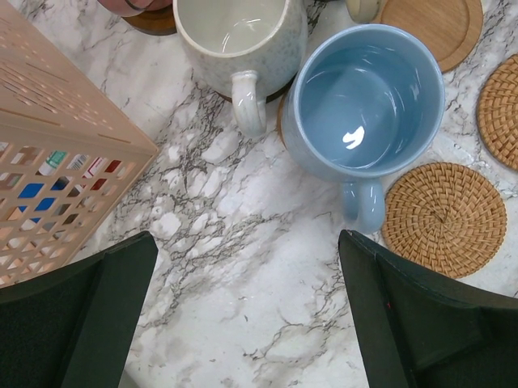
Query: Distance the end effector must still advance to draw even with the woven coaster located at (447, 217) (mm)? Reply in plain English.
Result: Estimated 73 millimetres.
Query: Distance the end effector must still advance to draw even with the white cup located at (248, 52) (mm)? Reply in plain English.
Result: Estimated 118 millimetres.
Query: Distance the end effector must still advance to draw even with the peach lattice organiser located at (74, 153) (mm)? Reply in plain English.
Result: Estimated 80 millimetres.
Query: Distance the end effector must still advance to draw even with the blue cup located at (362, 113) (mm)? Reply in plain English.
Result: Estimated 144 millimetres.
Query: Where's the woven coaster located at (447, 217) relative to the claw, left or right? Reply in plain English.
Result: Should be right.
Query: Looking at the gripper, is the peach lattice organiser off to its left or its right? Reply in plain English.
Result: Should be left.
Query: How far is the blue cup located at (362, 113) displaced sideways from the gripper fingers (mm)? Reply in plain English.
Result: Probably 93 millimetres right.
